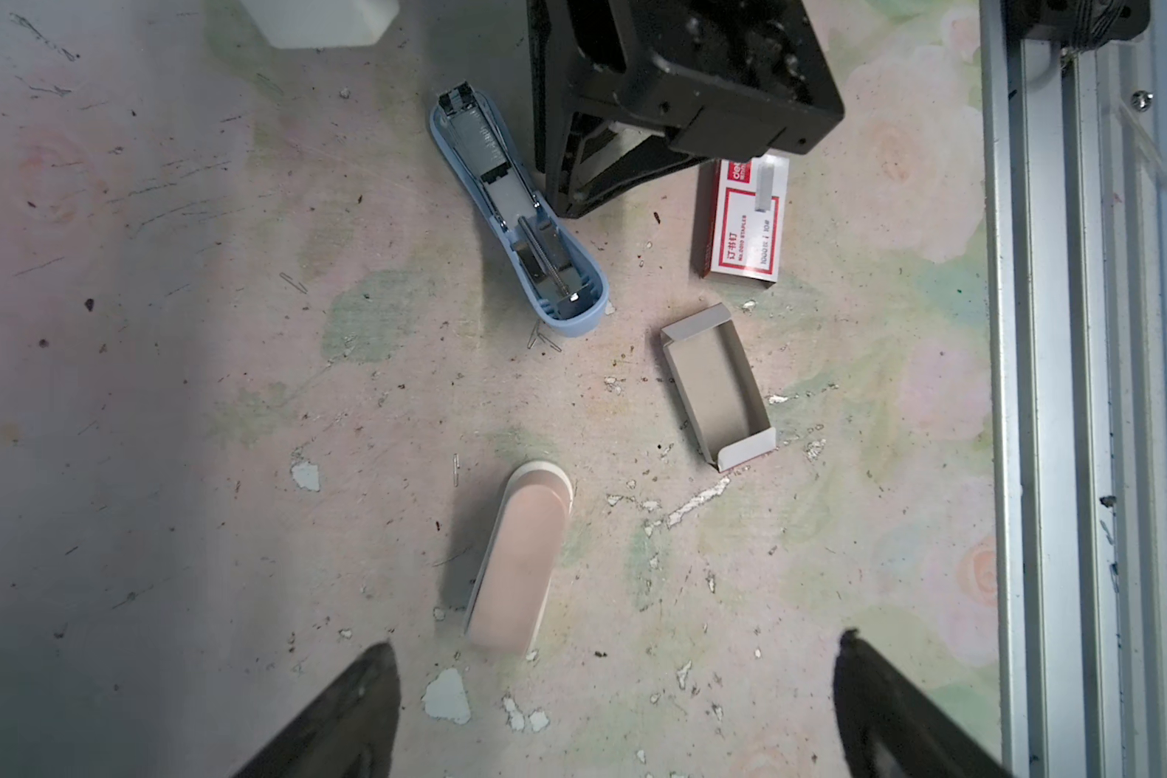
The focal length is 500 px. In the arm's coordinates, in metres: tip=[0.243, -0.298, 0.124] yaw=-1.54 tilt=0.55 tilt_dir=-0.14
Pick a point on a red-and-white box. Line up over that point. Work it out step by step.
Red-and-white box: at (752, 185)
Spot straight below the gripper: (579, 527)
Offset right in the image ~ 0.074 m
Offset up in the image ~ 0.135 m
Image right, in the arm's axes = (cos(yaw), sin(yaw)) = (cos(-1.54), sin(-1.54)) = (0.031, -1.000)
Image up, in the arm's axes = (-sin(yaw), cos(yaw)) = (1.000, 0.031)
Move = offset right * image right + offset up * image up = 0.074 * (0.031, -1.000) + 0.135 * (1.000, 0.031) = (0.137, -0.070) m
Target = tip + move = (0.243, -0.298) + (0.137, -0.070) = (0.380, -0.368) m
Distance to move = sqrt(0.137**2 + (-0.070)**2) = 0.154 m
Already lined up (within 0.02 m)? 0.154 >= 0.02, so no
